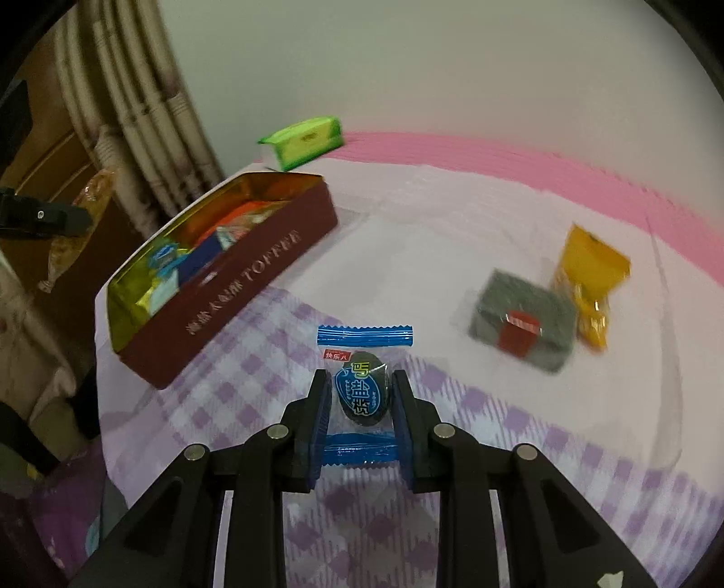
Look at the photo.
Operator: Range to the point at (581, 178)?
Robot: It's 25.4 centimeters away.
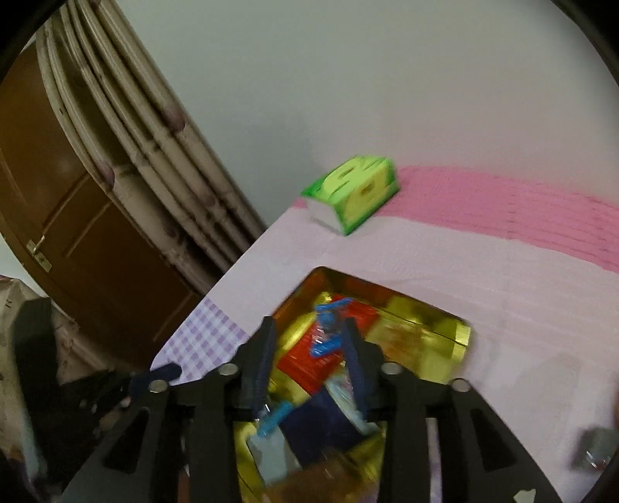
Operator: Range to the point at (265, 264)?
Robot: It's 39.7 centimeters away.
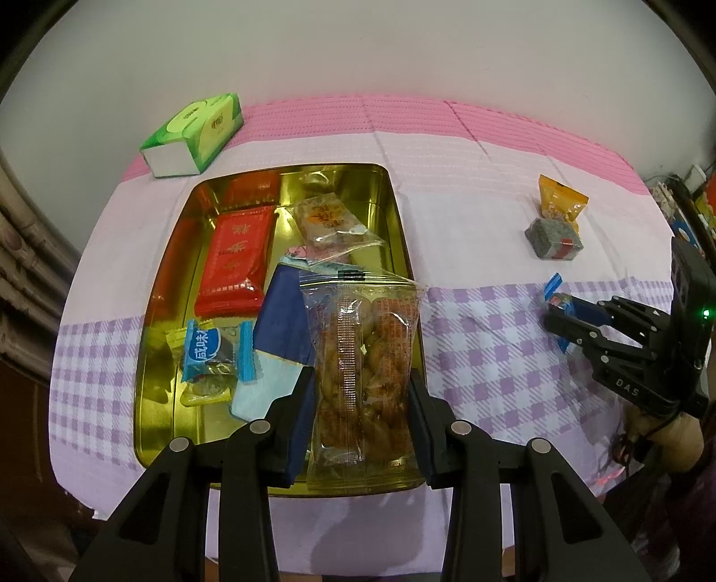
Operator: Range to the point at (423, 232)?
Robot: It's 24.4 centimeters away.
